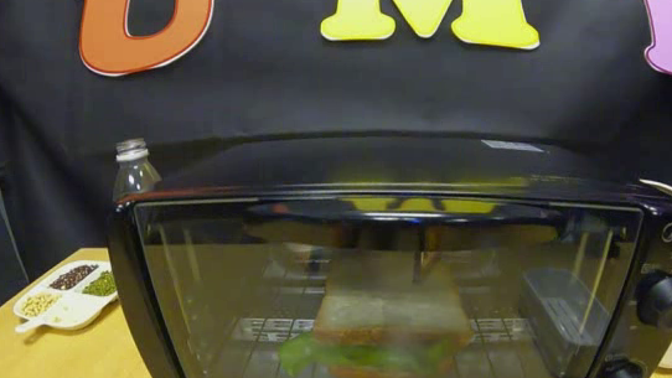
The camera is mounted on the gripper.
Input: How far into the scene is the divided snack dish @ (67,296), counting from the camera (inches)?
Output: 15.0 inches.
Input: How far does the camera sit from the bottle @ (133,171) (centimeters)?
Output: 31.2 centimeters.
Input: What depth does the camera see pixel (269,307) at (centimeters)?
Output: 18.3 centimeters.
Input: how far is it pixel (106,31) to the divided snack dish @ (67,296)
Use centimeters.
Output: 49.0 centimeters.
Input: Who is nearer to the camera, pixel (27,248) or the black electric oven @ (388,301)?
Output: The black electric oven @ (388,301).
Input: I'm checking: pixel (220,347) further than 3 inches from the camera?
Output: Yes.
